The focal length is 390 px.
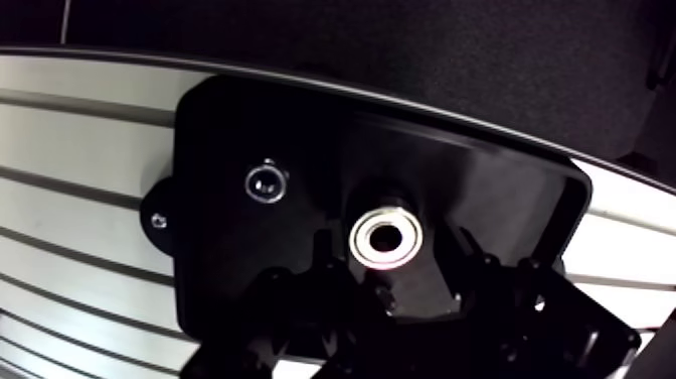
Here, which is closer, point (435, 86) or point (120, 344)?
point (120, 344)

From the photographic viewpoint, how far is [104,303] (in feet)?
0.744

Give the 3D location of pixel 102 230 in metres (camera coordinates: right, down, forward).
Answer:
(-0.128, 0.021, 0.197)

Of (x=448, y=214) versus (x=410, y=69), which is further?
(x=410, y=69)

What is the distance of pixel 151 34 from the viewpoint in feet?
3.380

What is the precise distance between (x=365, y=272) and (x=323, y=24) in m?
0.975

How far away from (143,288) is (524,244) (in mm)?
226

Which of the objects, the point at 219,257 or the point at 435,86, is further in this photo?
the point at 435,86

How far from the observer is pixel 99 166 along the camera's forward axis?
0.179 meters

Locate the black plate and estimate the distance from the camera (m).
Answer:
(484, 192), 0.175 m

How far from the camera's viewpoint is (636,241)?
0.645 feet

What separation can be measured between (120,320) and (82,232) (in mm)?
77

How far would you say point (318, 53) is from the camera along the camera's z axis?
3.489 ft

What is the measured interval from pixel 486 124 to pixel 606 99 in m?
1.309

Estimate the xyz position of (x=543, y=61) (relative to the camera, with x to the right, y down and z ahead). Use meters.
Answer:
(0.699, -0.416, 1.030)

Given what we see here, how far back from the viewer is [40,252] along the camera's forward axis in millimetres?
209

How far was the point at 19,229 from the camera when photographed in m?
0.201

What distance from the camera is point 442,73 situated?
3.522 feet
